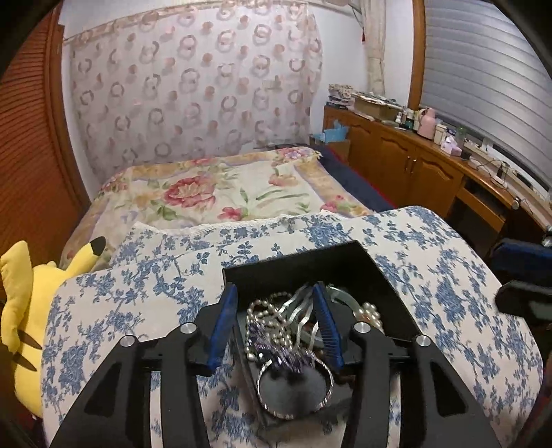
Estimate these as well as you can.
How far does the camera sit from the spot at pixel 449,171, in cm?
89.8 centimetres.
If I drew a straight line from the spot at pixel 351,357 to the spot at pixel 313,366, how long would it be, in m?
0.110 metres.
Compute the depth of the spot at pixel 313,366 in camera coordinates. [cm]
15.2 centimetres.
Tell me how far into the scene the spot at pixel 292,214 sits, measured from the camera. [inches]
31.0 inches.
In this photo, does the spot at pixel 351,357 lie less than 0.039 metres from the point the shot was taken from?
No.
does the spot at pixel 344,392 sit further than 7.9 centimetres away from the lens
Yes.
